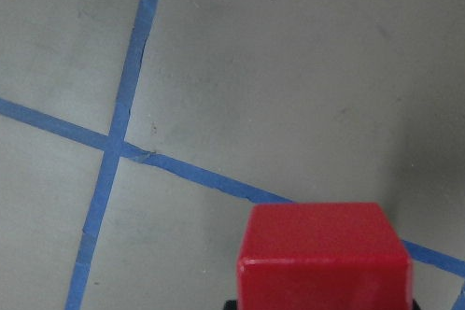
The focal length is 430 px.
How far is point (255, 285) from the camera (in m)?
0.122
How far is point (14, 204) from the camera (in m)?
0.277
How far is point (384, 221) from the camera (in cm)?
14.6
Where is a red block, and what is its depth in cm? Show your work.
Location: (325, 268)
Opposite edges: (238, 296), (411, 296)
Size in the image = 411 - 238 = 173 px
True size ≈ 4.9 cm
Distance = focal length * true size / size in the image = 430 * 4.9 / 173 = 12.2 cm
